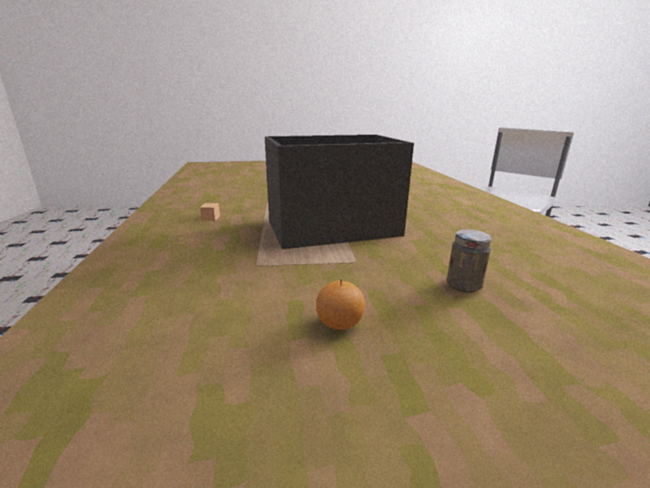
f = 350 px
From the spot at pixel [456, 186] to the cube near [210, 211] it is 36 in.
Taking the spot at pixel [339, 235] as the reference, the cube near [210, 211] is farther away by 6 in.
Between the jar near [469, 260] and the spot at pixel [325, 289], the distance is 10 in.
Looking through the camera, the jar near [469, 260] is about 23 in away.
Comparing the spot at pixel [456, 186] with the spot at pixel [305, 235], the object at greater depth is the spot at pixel [456, 186].
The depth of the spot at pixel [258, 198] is 46 in.
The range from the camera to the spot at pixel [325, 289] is 19 in.
